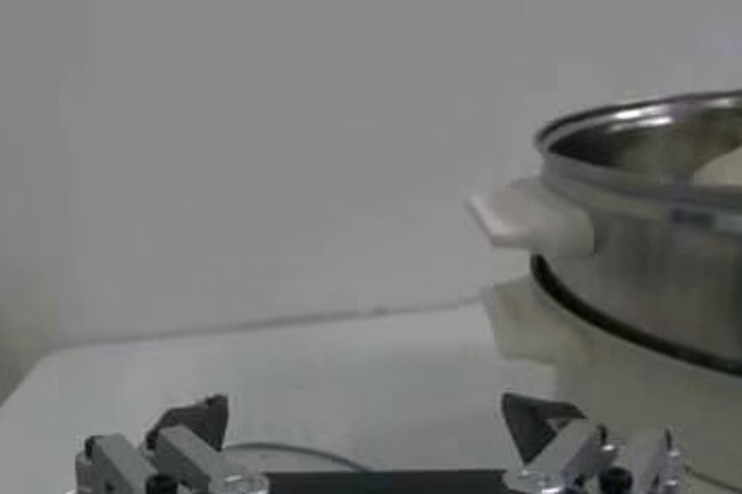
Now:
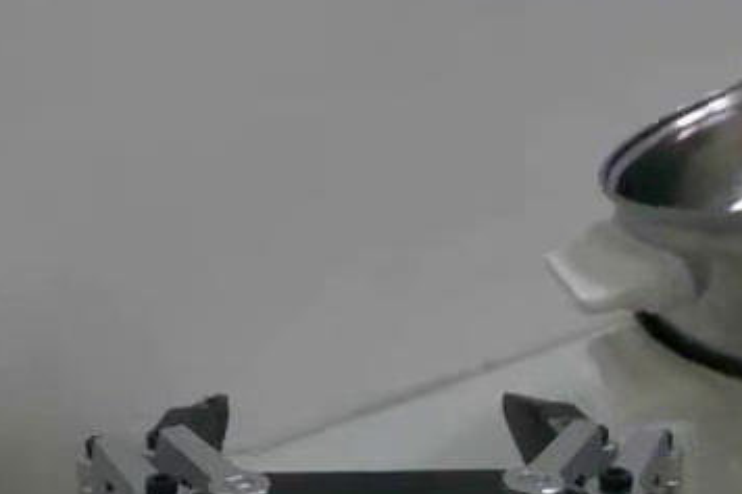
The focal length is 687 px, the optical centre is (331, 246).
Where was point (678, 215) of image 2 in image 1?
[598, 173]
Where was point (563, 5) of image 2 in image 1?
out of view
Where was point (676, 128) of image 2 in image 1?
[612, 119]
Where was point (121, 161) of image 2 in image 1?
[75, 10]
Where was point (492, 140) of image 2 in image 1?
[443, 97]
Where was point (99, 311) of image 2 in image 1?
[12, 157]
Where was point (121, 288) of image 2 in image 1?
[42, 140]
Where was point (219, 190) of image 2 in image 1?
[168, 69]
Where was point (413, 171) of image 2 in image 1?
[361, 105]
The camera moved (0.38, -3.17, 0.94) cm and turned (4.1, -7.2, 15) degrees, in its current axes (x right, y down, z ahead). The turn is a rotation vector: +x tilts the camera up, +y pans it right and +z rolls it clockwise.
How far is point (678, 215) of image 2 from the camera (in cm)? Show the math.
Same point in image 1: (598, 173)
Lens distortion: small
Without the rotation = (598, 173) rotated by (-4.1, 7.2, -15) degrees = (675, 138)
Parallax in y = 138 − 215 = -77 px
Pixels from centre = 138 − 246 = -108 px
Depth = (focal length × move down − pixels from centre × move ahead) / parallax = (687 × (-3.17) − (-108) × 0.94) / (-77) = (-2177.79 − (-101.52)) / (-77) = -2076.27 / (-77) = 27.0 cm
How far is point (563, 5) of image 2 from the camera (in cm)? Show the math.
Same point in image 1: out of view, so can't triangulate
Estimated depth ≈ 60.6 cm
